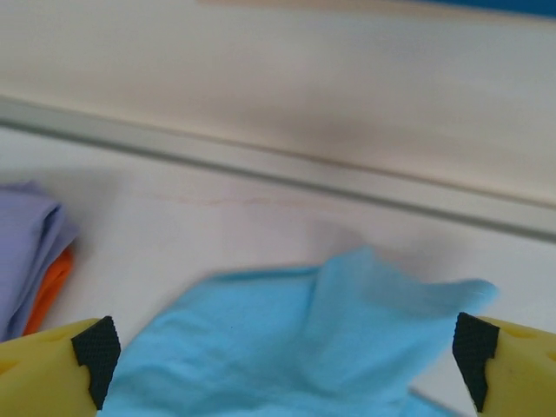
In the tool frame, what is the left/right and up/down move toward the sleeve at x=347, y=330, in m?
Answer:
It's 0.041m right and 0.089m down in the gripper's frame.
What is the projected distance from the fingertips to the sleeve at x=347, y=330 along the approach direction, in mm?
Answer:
90mm in the pointing direction.
